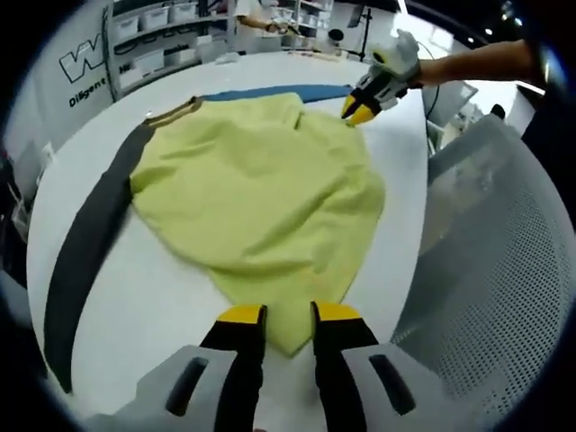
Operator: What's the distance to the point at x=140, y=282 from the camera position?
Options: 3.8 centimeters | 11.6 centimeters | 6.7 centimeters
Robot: 11.6 centimeters
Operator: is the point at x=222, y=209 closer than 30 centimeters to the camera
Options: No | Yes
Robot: Yes
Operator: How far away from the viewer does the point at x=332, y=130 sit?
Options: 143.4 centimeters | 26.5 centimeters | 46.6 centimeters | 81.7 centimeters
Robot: 26.5 centimeters
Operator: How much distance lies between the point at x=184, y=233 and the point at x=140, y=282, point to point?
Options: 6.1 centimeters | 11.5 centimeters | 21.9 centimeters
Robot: 6.1 centimeters
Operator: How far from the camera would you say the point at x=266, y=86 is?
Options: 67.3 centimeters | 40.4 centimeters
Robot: 40.4 centimeters
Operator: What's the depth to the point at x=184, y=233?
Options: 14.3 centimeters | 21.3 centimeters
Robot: 14.3 centimeters
